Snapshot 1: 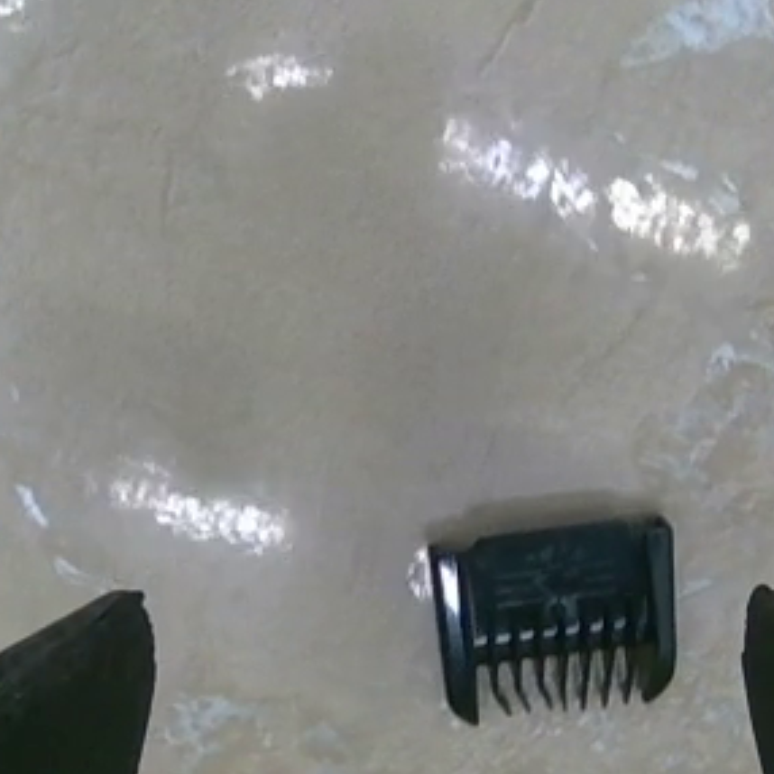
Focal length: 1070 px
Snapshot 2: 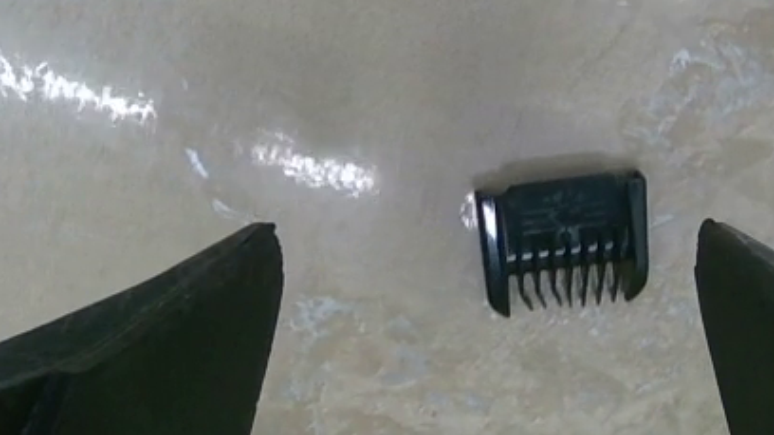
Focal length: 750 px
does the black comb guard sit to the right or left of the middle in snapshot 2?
right
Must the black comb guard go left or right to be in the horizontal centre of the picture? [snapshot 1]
left
